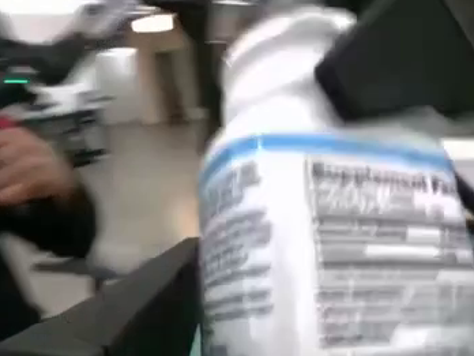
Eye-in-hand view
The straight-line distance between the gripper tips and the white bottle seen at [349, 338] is 4.1 cm.
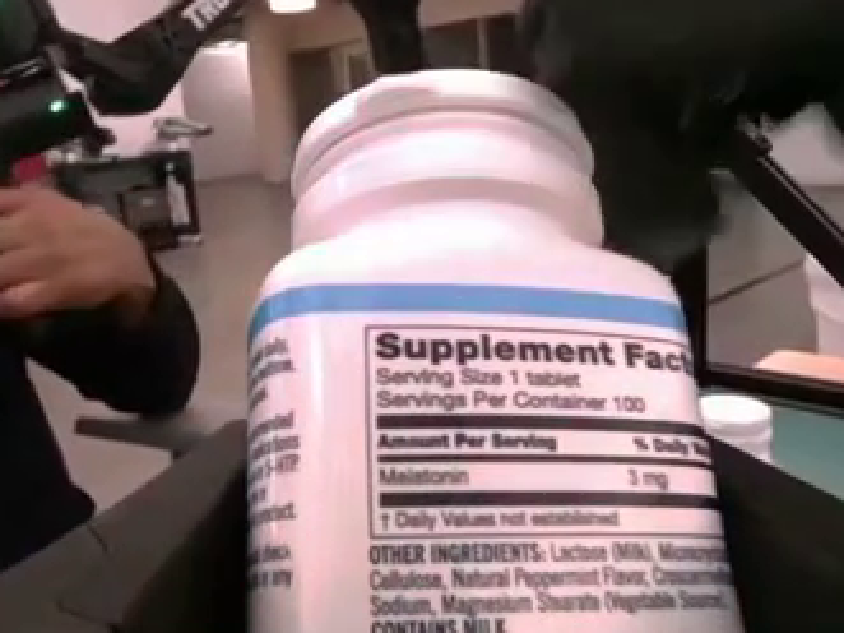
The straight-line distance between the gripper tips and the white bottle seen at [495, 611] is 3.9 cm.
